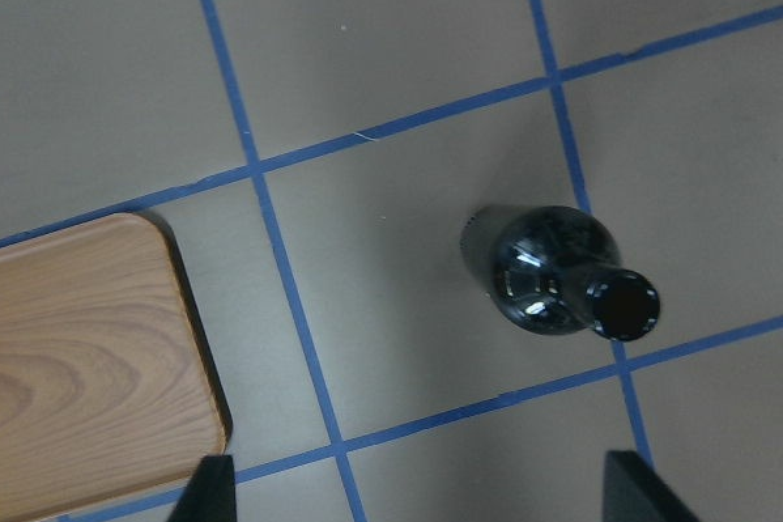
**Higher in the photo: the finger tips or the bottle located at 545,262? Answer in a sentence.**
In the photo, the bottle located at 545,262 appears higher than the finger tips.

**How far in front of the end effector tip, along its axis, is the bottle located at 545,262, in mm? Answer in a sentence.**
Looking down the gripper's axis, the fingertips are behind the bottle located at 545,262 by 153 mm.

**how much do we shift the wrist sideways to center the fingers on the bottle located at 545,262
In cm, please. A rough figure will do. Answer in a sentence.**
The lateral offset of the bottle located at 545,262 from the gripper fingertips is 8 cm right.

